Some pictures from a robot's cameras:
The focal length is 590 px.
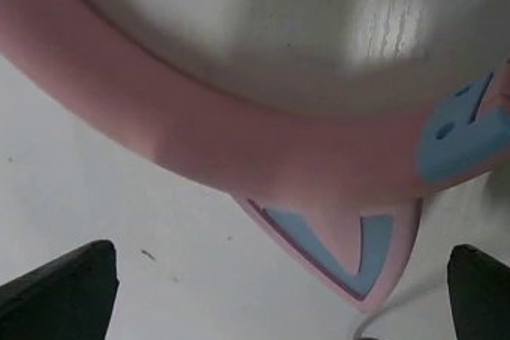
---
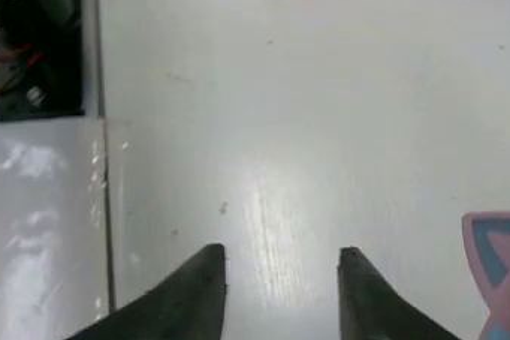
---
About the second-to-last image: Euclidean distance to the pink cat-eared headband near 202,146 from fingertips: 0.035 m
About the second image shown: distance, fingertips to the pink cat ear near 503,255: 0.124 m
